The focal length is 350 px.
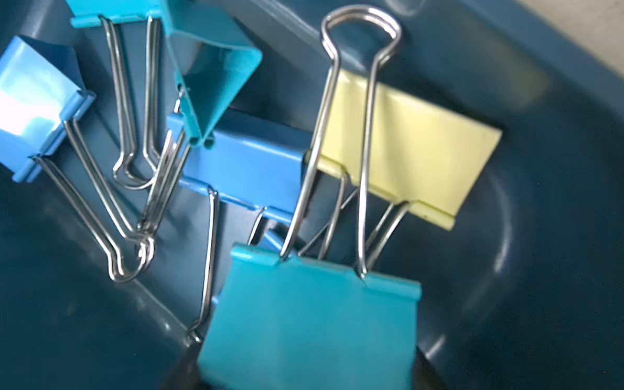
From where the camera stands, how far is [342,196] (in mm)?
125

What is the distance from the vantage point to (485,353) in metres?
0.127

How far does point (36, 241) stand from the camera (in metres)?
0.150

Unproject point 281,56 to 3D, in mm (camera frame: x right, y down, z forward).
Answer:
(-11, -48, 126)

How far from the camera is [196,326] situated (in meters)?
0.150

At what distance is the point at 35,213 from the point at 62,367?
66 mm

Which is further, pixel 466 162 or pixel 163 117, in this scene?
pixel 163 117

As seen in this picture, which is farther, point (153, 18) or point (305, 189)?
point (153, 18)

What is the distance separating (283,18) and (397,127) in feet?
0.180

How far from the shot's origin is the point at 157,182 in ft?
0.469

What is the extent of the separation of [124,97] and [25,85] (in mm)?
33

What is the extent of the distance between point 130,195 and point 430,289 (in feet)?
0.419

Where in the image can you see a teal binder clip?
(310, 345)

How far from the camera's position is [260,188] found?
0.130 meters

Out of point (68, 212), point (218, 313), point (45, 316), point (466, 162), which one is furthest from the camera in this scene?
point (68, 212)

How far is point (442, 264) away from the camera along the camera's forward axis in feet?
0.437

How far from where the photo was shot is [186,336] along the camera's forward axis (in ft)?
0.504

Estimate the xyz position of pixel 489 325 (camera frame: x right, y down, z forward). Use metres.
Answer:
(0.062, 0.042, 0.129)
